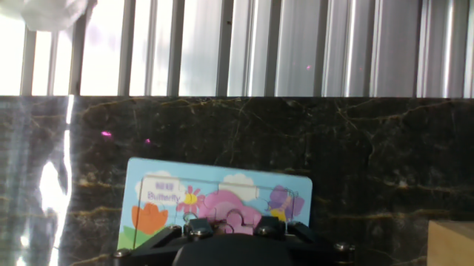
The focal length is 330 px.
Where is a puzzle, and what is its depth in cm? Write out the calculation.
Position in the image: (176, 192)
Edges: (124, 202), (308, 222)
Span in pixels = √((308 - 124)² + (222 - 202)²) = 185 px
Physical span ≈ 14.7 cm
Depth = focal length · physical span / span in pixels = 330 · 14.7 / 185 = 26.2 cm
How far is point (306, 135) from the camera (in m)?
0.272
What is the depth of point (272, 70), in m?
0.275
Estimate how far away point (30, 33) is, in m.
0.275
